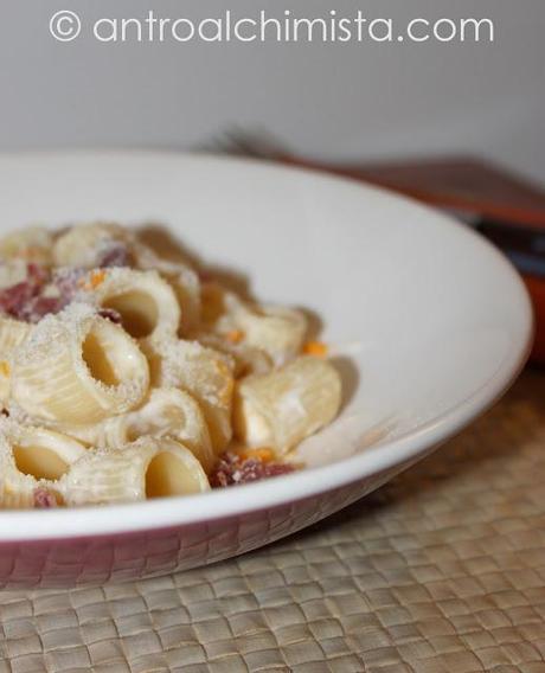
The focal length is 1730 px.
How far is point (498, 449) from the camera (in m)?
0.353
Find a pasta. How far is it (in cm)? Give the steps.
Pixel: (153, 424)
Opposite edges: (61, 427), (205, 423)
Size in pixels = sqrt((205 - 61)^2 + (427 - 423)^2) = 144 px
Real size ≈ 2.5 cm
Distance = focal length * real size / size in pixels = 1730 * 2.5 / 144 = 30.0 cm
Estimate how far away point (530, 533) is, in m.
0.322
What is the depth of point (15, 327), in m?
0.309
